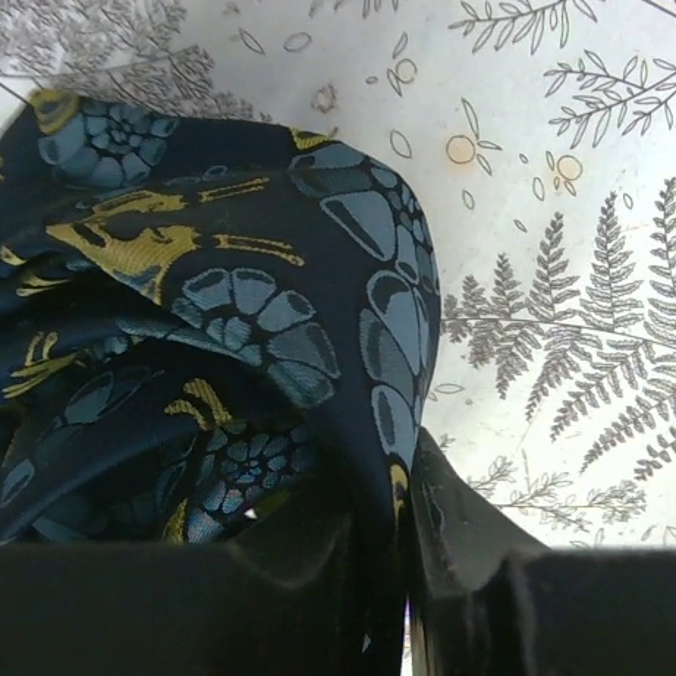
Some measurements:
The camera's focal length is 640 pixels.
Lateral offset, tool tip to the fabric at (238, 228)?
25 mm to the left
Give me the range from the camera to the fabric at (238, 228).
about 105 mm
